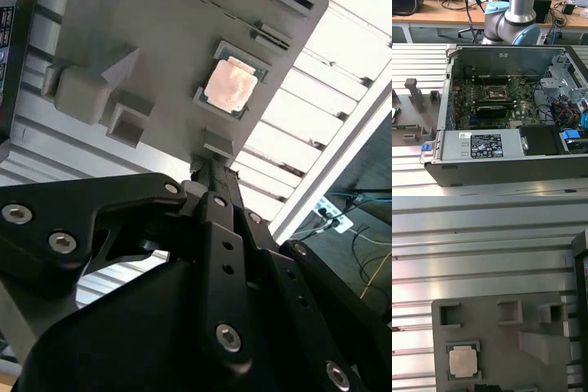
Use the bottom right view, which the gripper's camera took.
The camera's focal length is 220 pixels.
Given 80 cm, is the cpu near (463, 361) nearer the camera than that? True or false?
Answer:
true
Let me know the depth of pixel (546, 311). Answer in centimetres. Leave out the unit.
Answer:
34.2
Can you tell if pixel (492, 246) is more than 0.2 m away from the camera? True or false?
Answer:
true
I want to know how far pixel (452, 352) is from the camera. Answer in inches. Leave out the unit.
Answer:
13.3
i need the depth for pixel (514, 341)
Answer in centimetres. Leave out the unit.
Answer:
36.4
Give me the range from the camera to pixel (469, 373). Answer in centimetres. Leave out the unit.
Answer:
33.7
